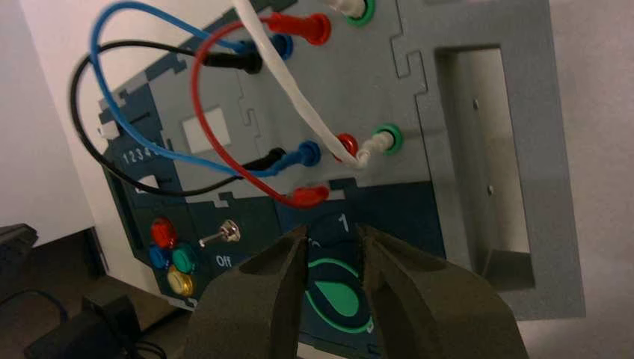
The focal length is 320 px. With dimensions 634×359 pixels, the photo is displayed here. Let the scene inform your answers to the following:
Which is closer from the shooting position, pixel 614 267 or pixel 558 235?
pixel 558 235

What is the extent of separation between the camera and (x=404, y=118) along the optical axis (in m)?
0.14

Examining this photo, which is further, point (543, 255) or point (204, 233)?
point (204, 233)

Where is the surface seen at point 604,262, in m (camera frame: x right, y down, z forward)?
(0.165, 0.046, 0.179)

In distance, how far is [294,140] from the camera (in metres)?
0.17

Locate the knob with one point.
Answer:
(337, 298)

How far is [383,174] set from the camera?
150mm

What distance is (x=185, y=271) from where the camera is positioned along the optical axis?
281 millimetres

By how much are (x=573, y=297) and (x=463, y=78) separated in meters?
0.11

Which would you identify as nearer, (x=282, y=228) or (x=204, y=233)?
(x=282, y=228)

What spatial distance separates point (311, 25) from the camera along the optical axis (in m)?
0.14

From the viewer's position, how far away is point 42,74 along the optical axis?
23.64 inches

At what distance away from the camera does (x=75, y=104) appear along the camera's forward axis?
111 millimetres

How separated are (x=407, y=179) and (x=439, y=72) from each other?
0.05 meters

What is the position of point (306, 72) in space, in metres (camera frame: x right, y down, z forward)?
(-0.004, -0.054, 0.159)

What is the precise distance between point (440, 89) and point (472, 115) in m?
0.05

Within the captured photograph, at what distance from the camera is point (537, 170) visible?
114mm

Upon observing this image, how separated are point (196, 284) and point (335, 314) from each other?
0.569 feet
